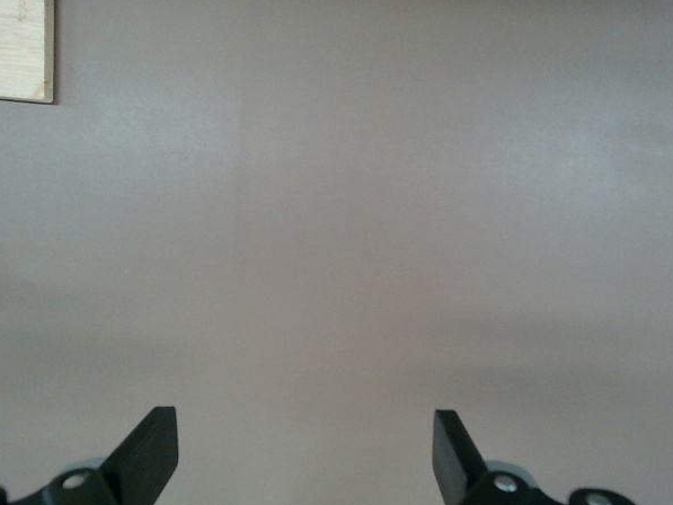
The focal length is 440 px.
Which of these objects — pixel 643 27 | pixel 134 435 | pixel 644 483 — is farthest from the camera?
pixel 644 483

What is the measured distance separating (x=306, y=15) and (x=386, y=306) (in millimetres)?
370

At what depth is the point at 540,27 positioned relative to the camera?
520mm

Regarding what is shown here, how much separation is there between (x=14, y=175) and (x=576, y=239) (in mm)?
721

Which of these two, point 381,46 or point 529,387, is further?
point 529,387

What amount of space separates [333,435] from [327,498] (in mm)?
95

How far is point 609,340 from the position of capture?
56.2 cm

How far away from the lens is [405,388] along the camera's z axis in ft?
1.889

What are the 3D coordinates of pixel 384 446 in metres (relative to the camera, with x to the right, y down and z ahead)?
(0.066, 0.265, 0.586)

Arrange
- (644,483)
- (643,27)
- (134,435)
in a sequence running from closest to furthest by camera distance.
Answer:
(134,435) < (643,27) < (644,483)

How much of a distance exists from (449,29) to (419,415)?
49.0 cm

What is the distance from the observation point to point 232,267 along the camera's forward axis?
563 mm

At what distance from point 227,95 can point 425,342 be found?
400 mm

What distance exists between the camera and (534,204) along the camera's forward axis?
544mm

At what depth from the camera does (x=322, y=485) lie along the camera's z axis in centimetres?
59.5

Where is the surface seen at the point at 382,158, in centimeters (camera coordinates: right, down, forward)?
(5.7, -11.6, 54.3)

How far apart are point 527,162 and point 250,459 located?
1.752 feet

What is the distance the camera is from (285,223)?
555mm

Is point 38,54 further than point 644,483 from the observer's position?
No

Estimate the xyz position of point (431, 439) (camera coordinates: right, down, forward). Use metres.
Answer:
(0.128, 0.253, 0.583)

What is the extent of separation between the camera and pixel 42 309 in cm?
57.6

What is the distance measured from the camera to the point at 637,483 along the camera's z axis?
0.583 metres

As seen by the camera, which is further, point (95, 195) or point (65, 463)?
point (65, 463)
